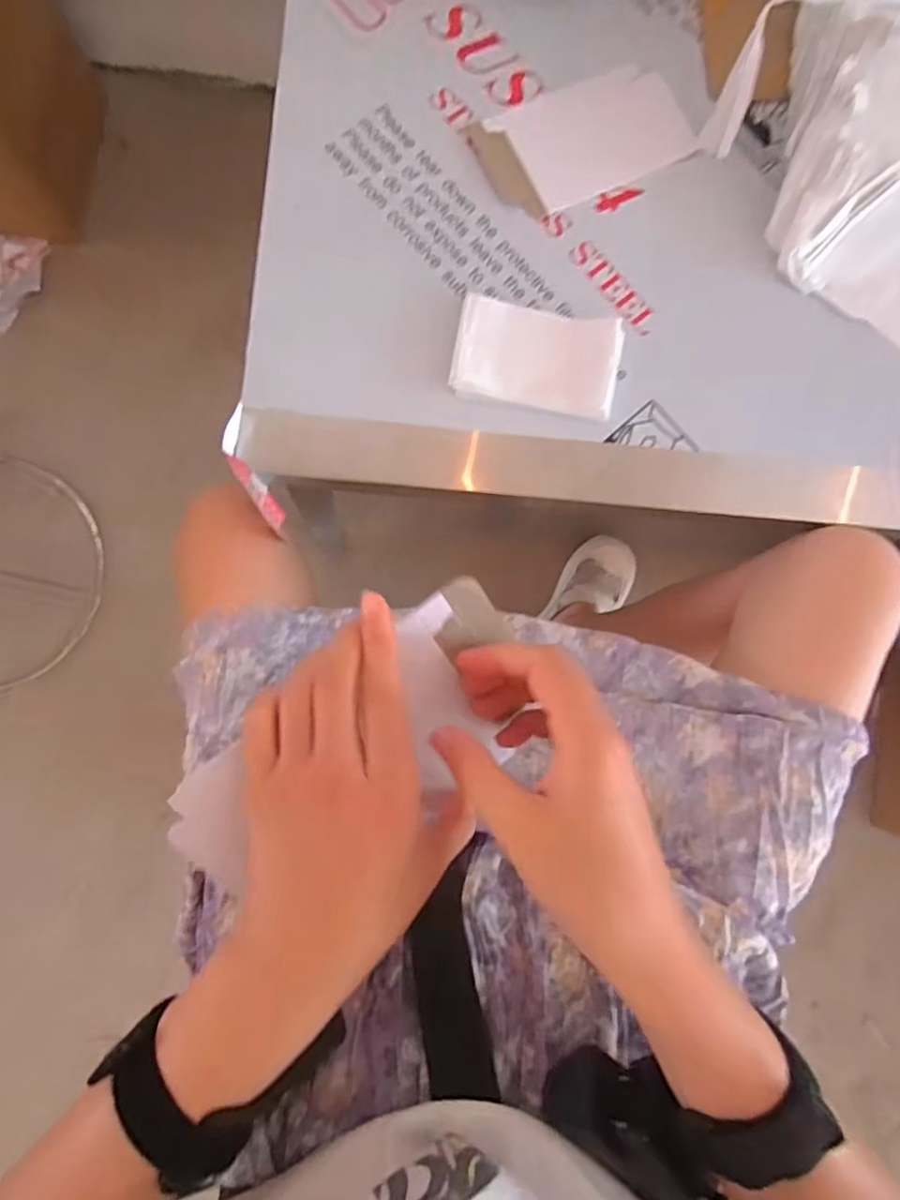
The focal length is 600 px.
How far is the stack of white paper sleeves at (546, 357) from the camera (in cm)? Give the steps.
Endpoints: (454, 345), (618, 374)
Physical size ≈ 13.7 cm
Apparent size = √((618 − 454)² + (374 − 345)²) = 167 px
Depth = focal length × physical size ÷ apparent size = 600 × 13.7 ÷ 167 = 49.2 cm
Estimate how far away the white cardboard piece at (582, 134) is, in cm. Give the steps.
Endpoints: (488, 180), (677, 103)
Physical size ≈ 18.0 cm
Apparent size = √((677 − 488)² + (180 − 103)²) = 204 px
Depth = focal length × physical size ÷ apparent size = 600 × 18.0 ÷ 204 = 52.9 cm
